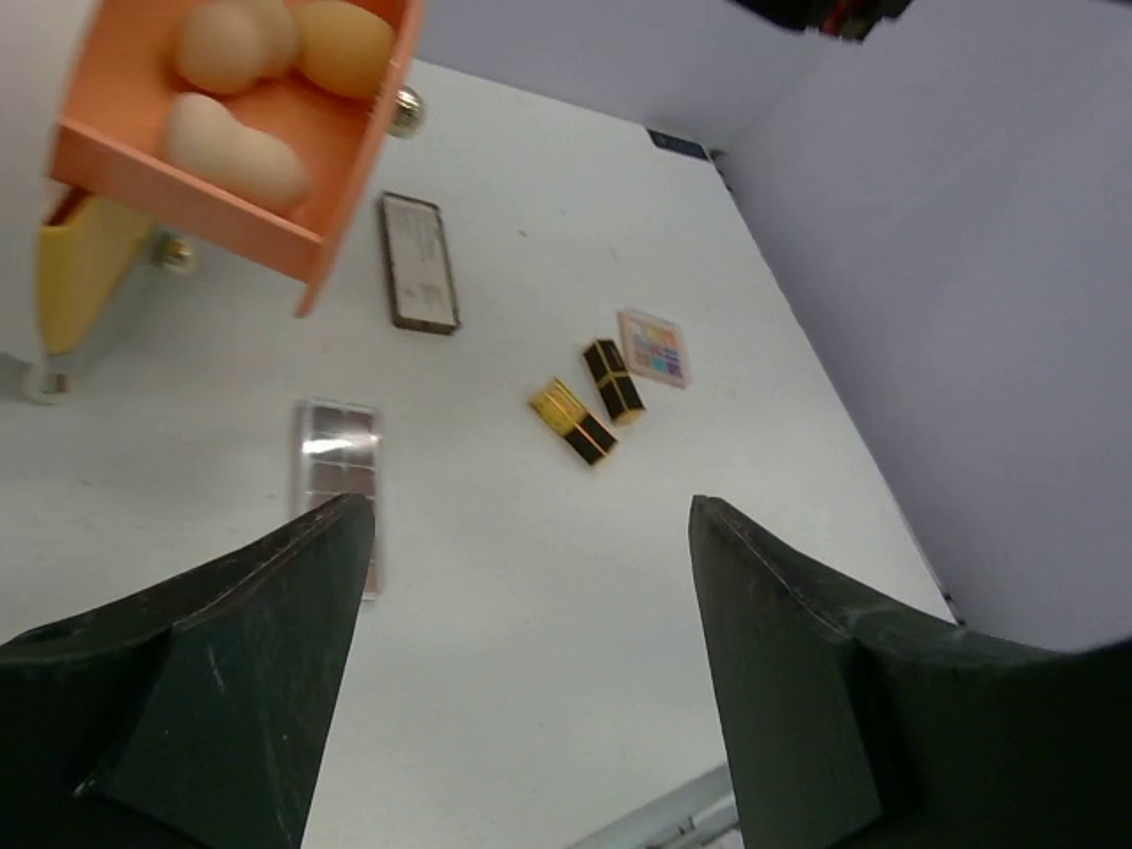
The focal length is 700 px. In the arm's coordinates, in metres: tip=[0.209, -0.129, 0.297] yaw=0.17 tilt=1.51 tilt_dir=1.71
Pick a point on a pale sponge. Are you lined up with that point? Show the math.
Pale sponge: pixel (237, 158)
Where the gripper would land if lowered straight down: (240, 738)
Error right in the image ~ -0.086 m
Error up in the image ~ 0.155 m
Image right, in the arm's axes = (cos(yaw), sin(yaw)) = (cos(0.17), sin(0.17)) = (0.986, 0.169)
Image up, in the arm's axes = (-sin(yaw), cos(yaw)) = (-0.169, 0.986)
Move = error right * image right + error up * image up = -0.086 * (0.986, 0.169) + 0.155 * (-0.169, 0.986) = (-0.111, 0.138) m
Goal = tip + move = (0.209, -0.129) + (-0.111, 0.138) = (0.098, 0.009) m
Distance to move = sqrt((-0.111)**2 + 0.138**2) = 0.177 m
Lined up (within 0.02 m)? 0.177 >= 0.02, so no
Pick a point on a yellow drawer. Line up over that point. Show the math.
Yellow drawer: pixel (92, 237)
Where the gripper would land if lowered straight down: (240, 738)
Error right in the image ~ -0.124 m
Error up in the image ~ 0.139 m
Image right, in the arm's axes = (cos(yaw), sin(yaw)) = (cos(0.17), sin(0.17)) = (0.986, 0.169)
Image up, in the arm's axes = (-sin(yaw), cos(yaw)) = (-0.169, 0.986)
Move = error right * image right + error up * image up = -0.124 * (0.986, 0.169) + 0.139 * (-0.169, 0.986) = (-0.146, 0.116) m
Goal = tip + move = (0.209, -0.129) + (-0.146, 0.116) = (0.063, -0.013) m
Distance to move = sqrt((-0.146)**2 + 0.116**2) = 0.186 m
Lined up already (within 0.02 m)? 0.186 >= 0.02, so no
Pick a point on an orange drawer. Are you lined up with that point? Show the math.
Orange drawer: pixel (124, 89)
Where the gripper would land if lowered straight down: (240, 738)
Error right in the image ~ -0.132 m
Error up in the image ~ 0.186 m
Image right, in the arm's axes = (cos(yaw), sin(yaw)) = (cos(0.17), sin(0.17)) = (0.986, 0.169)
Image up, in the arm's axes = (-sin(yaw), cos(yaw)) = (-0.169, 0.986)
Move = error right * image right + error up * image up = -0.132 * (0.986, 0.169) + 0.186 * (-0.169, 0.986) = (-0.162, 0.161) m
Goal = tip + move = (0.209, -0.129) + (-0.162, 0.161) = (0.047, 0.032) m
Distance to move = sqrt((-0.162)**2 + 0.161**2) = 0.228 m
Lined up (within 0.02 m)? 0.228 >= 0.02, so no
